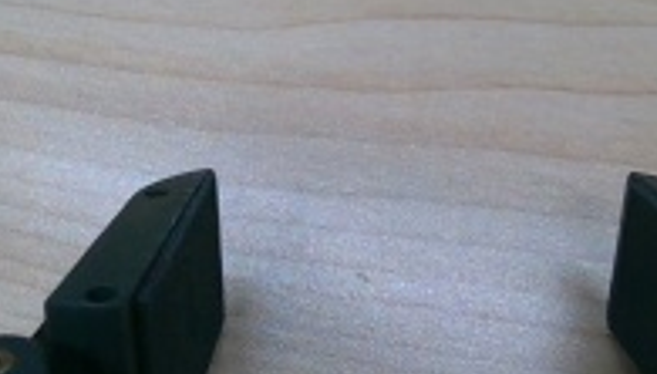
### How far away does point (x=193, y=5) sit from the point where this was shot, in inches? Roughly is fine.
6 inches.

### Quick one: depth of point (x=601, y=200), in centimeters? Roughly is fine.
12 centimeters.

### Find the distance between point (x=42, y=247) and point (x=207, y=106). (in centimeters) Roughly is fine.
4 centimeters.

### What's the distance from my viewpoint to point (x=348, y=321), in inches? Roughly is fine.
4 inches.

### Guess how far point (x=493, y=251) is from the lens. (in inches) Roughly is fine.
4 inches.

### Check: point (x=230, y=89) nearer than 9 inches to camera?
Yep.

